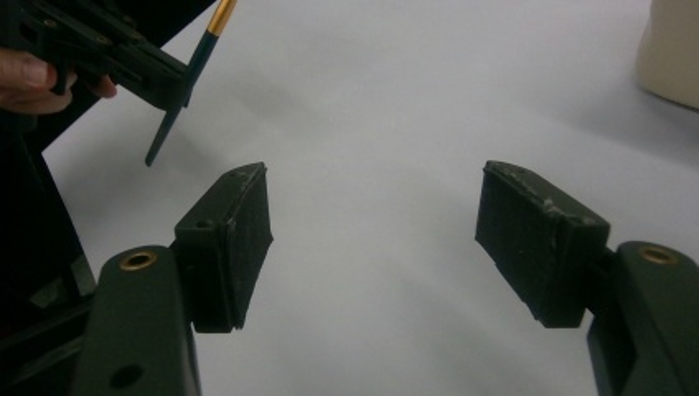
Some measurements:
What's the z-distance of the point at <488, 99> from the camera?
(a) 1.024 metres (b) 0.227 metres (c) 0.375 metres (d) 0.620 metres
b
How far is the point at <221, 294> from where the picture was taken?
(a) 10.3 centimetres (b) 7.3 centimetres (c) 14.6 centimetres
b
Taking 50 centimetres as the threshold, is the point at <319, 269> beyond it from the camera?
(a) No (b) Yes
a
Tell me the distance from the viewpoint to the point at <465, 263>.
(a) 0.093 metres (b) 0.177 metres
b
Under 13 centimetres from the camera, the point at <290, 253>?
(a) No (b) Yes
a
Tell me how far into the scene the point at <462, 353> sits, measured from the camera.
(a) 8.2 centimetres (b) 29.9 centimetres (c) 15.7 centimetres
c
